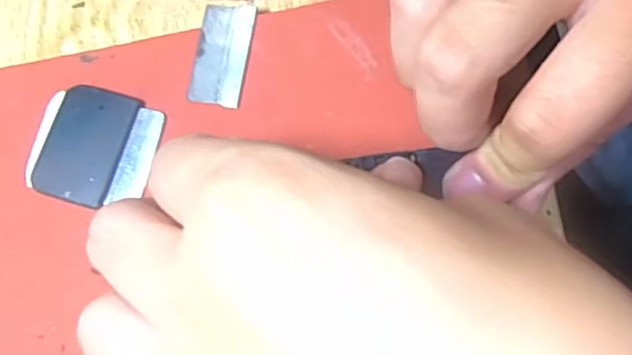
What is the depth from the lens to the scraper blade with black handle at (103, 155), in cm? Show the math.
Edge pixels: (37, 132), (150, 167)
Actual span across the view ≈ 4.0 cm
Span in the image = sqrt((150 - 37)^2 + (167 - 132)^2) = 118 px
Focal length ≈ 610 px
Distance = focal length * actual span / span in the image = 610 * 4.0 / 118 = 20.7 cm
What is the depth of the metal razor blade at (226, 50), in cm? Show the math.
Edge pixels: (232, 5), (212, 104)
Actual span across the view ≈ 3.6 cm
Span in the image = sqrt((232 - 212)^2 + (104 - 5)^2) = 101 px
Distance = focal length * actual span / span in the image = 610 * 3.6 / 101 = 21.7 cm
